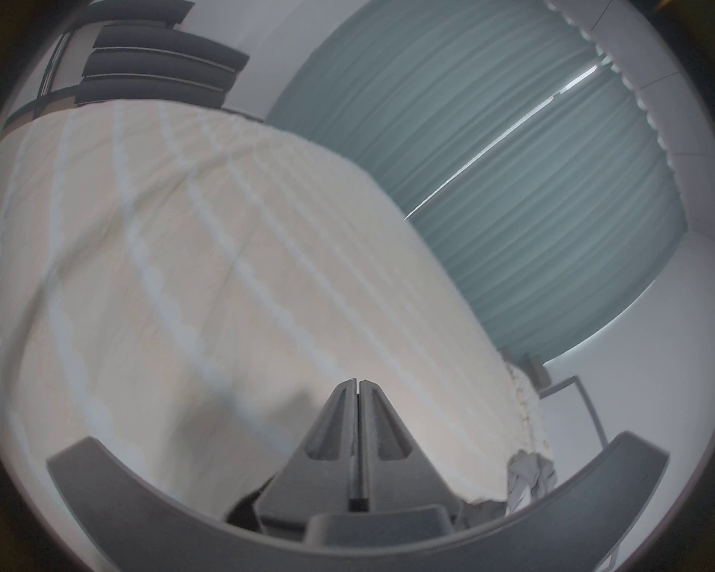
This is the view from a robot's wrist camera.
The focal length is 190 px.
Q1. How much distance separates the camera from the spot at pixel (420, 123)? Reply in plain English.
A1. The depth is 1015 mm.

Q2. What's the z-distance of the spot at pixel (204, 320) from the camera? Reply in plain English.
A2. It's about 113 mm away.

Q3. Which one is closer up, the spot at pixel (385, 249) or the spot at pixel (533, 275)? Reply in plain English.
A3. Closer: the spot at pixel (385, 249)

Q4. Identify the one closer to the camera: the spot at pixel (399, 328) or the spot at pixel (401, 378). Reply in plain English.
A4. Going with the spot at pixel (401, 378).

